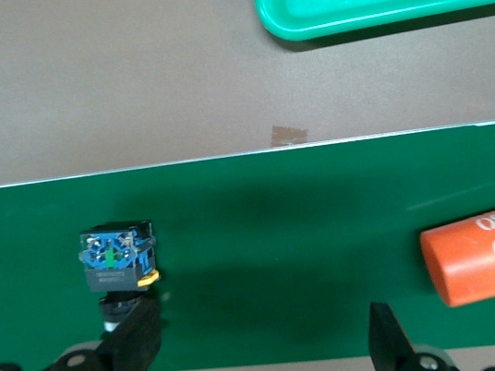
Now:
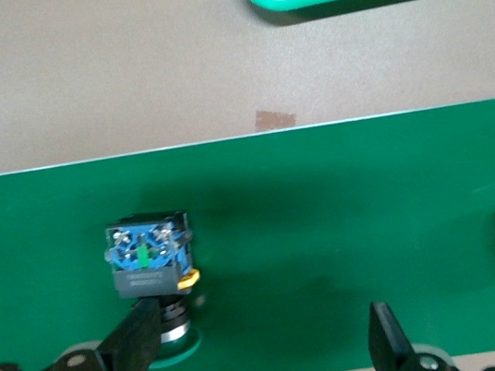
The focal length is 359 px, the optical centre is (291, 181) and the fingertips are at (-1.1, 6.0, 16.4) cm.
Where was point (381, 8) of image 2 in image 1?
[386, 37]
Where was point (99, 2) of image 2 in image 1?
[139, 29]
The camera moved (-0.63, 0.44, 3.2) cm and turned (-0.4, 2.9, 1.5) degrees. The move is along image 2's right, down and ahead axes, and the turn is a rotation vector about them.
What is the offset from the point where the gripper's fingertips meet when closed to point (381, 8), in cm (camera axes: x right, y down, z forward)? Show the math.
In image 1: (386, 37)
Lens distortion: small
Corrected for the turn = (386, 37) rotated by (0.4, -2.9, -1.5) degrees = (363, 34)
Shift in y = 34 - 8 = 26 px
Pixels from centre = 34 - 181 = -147 px
Depth = (focal length * move down - pixels from centre * move ahead) / shift = (359 * 0.44 - (-147) * 3.2) / 26 = (157.96 - (-470.4)) / 26 = 628.36 / 26 = 24.2 cm
Right of the camera: about 6.2 cm
Down from the camera: about -11.8 cm
Offset = (right, down, depth) - fingertips = (6.2, -11.8, 24.2) - (-1.1, 6.0, 16.4) = (7.3, -17.8, 7.8) cm
Is that point where the fingertips would close? no
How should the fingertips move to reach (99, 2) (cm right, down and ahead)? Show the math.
In image 1: (139, 29)
Lens distortion: small
Corrected for the turn = (139, 29) rotated by (0.4, -2.9, -1.5) degrees = (112, 27)
Shift in y = 27 - 2 = 25 px
Pixels from centre = 27 - 181 = -154 px
Depth = (focal length * move down - pixels from centre * move ahead) / shift = (359 * 0.44 - (-154) * 3.2) / 25 = (157.96 - (-492.8)) / 25 = 650.76 / 25 = 26.0 cm
Right of the camera: about -14.1 cm
Down from the camera: about -13.2 cm
Offset = (right, down, depth) - fingertips = (-14.1, -13.2, 26.0) - (-1.1, 6.0, 16.4) = (-13.0, -19.2, 9.6) cm
Is that point where the fingertips would close? no
